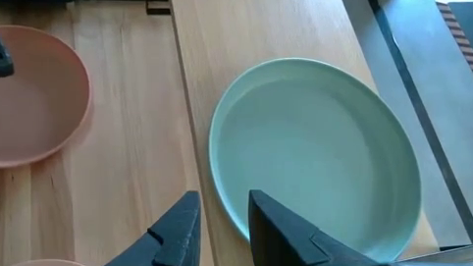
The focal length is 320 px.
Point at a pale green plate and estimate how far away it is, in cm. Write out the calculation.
Location: (319, 154)
Endpoints: (208, 141), (418, 170)
Size in the image = sqrt((418 - 208)^2 + (170 - 141)^2) = 212 px
Actual size ≈ 17.9 cm
Depth = focal length * actual size / size in the image = 320 * 17.9 / 212 = 27.0 cm
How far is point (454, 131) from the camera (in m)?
1.694
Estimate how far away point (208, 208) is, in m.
0.243
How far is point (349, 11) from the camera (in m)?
1.852
